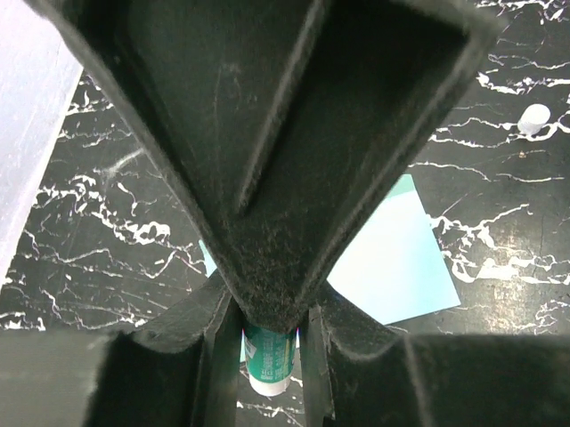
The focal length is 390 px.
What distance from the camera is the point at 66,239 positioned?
442 millimetres

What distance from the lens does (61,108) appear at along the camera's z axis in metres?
0.506

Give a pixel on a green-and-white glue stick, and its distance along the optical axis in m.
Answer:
(270, 360), 0.134 m

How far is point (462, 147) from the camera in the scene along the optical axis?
373 mm

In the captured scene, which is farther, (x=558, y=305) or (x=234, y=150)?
(x=558, y=305)

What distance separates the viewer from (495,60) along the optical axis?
39.4 cm

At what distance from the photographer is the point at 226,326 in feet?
0.266

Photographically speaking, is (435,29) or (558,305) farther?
(558,305)

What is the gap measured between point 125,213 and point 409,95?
42.3 centimetres

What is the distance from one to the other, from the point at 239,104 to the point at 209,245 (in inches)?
1.24

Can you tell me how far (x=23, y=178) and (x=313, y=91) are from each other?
20.56 inches

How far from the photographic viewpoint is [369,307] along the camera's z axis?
13.54 inches

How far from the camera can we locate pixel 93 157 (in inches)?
18.57

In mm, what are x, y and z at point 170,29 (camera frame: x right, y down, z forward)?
(-19, -31, 65)

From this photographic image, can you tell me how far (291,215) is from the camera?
0.080m

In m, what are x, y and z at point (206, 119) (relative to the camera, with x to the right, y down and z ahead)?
(-0.015, -0.017, 0.071)

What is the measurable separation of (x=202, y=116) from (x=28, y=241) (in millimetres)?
486

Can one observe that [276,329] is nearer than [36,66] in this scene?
Yes
